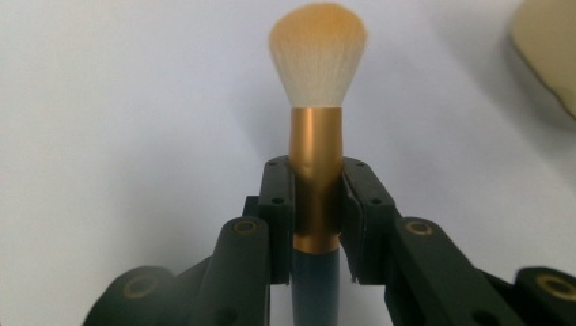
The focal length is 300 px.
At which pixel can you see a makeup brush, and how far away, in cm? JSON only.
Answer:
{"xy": [315, 102], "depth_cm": 7.1}

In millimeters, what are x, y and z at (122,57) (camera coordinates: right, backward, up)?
(-99, -176, 63)

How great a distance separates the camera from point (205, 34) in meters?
0.18

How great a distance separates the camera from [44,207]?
6.42 inches

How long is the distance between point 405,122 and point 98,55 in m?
0.18

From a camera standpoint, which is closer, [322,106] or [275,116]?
[322,106]

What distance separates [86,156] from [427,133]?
190 mm

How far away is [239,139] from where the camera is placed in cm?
16.3

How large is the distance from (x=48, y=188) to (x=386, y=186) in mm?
187

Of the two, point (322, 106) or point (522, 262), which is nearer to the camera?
point (322, 106)

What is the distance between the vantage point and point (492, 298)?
4.8cm

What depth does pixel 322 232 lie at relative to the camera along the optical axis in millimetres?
86

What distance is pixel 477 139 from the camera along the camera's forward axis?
15.6cm

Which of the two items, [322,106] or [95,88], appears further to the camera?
[95,88]

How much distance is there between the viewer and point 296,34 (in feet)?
0.21

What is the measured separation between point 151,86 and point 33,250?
110 millimetres

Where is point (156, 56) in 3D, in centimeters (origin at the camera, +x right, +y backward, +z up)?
(-7.8, -17.5, 6.3)

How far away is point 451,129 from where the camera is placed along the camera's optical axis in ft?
0.52
